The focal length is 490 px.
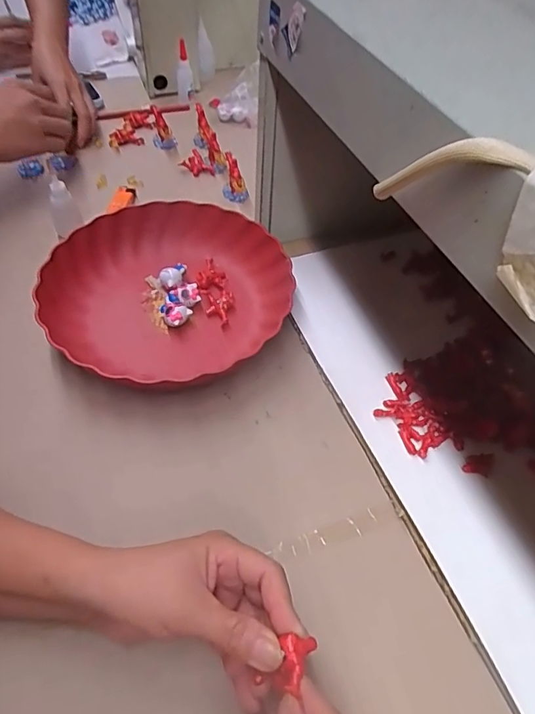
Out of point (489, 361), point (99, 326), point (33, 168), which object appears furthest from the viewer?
point (33, 168)

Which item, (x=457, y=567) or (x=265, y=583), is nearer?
(x=265, y=583)

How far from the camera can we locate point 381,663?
346 millimetres

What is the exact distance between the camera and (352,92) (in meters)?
0.38

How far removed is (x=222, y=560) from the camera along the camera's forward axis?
297 mm

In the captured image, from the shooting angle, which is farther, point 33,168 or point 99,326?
point 33,168

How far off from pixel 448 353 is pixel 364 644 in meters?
0.27

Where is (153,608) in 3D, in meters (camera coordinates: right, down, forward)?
(-0.064, 0.142, 0.274)

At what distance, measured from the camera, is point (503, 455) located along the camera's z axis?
411 millimetres

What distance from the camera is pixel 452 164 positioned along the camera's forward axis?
0.23 meters

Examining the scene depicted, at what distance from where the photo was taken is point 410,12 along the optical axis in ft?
1.44

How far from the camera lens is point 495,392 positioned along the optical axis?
436 millimetres

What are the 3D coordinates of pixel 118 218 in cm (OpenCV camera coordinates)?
(-17.5, -16.3, 57.0)

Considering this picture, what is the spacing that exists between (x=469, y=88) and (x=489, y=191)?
41.2 cm

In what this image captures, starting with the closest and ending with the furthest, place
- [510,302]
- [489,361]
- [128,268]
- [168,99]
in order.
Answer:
[510,302] → [489,361] → [128,268] → [168,99]

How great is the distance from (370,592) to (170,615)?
16.7cm

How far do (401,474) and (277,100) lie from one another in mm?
344

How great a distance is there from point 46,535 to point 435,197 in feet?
1.02

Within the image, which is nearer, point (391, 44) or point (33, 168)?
point (391, 44)

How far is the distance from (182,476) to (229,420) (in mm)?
66

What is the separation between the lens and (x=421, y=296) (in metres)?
0.53

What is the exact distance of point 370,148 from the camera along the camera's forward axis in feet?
1.40

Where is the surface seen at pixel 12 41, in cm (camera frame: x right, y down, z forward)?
(-54.9, -67.9, 104.7)
